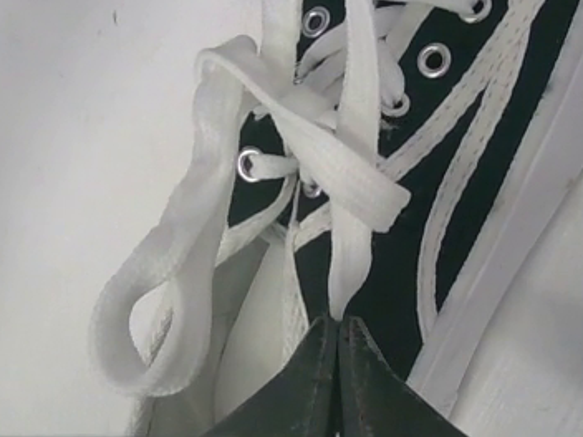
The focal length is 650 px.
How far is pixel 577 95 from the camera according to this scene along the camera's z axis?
15.5 cm

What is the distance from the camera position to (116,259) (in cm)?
31.8

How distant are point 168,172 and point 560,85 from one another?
18.7cm

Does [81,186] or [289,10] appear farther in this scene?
[81,186]

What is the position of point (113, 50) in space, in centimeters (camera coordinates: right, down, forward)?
(-8.6, -8.2, 32.9)

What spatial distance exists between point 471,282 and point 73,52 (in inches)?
10.52

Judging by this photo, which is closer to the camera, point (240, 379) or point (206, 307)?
point (206, 307)

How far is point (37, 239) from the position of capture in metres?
0.366

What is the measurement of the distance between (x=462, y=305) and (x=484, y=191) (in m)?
0.031

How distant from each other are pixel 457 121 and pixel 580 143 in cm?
3.7

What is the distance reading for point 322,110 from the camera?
0.146m

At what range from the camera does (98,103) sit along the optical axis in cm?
33.5

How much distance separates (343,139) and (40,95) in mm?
278

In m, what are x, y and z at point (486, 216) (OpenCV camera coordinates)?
(0.049, -0.001, 0.158)

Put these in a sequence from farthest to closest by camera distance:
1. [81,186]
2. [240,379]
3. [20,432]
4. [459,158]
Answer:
[20,432], [81,186], [240,379], [459,158]

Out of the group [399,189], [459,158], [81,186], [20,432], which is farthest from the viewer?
[20,432]

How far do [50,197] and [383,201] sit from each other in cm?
27.0

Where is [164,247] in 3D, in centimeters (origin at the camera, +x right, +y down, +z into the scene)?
(-2.9, 0.7, 15.1)

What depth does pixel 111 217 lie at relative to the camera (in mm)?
322

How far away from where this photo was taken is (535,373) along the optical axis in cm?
18.4

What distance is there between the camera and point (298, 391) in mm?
96

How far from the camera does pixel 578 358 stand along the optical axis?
176 millimetres
